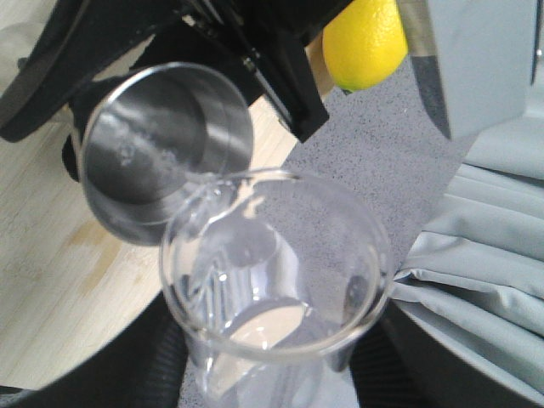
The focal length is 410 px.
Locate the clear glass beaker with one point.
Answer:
(272, 280)

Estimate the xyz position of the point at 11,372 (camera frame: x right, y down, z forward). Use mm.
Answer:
(-157, 106, 250)

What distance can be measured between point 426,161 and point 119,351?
0.529 meters

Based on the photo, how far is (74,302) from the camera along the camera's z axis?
0.262 meters

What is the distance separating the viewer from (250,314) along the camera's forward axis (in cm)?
12.8

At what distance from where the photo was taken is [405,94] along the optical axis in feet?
1.521

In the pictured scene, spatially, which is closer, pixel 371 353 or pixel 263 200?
pixel 371 353

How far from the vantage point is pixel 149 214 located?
118mm

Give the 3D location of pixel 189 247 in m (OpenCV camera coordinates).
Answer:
(-0.021, 0.013, 0.104)

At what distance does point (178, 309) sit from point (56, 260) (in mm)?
189

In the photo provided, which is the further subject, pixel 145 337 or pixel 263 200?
pixel 263 200

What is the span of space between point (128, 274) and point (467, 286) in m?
0.420

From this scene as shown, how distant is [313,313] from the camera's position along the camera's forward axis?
0.111m

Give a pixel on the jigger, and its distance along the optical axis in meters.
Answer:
[161, 140], 0.117 meters

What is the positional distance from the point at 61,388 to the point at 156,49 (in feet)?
0.324

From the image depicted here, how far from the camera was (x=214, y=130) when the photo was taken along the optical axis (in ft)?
0.388

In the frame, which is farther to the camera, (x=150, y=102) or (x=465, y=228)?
(x=465, y=228)

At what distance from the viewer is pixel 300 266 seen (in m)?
0.127

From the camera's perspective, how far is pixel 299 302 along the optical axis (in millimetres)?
133
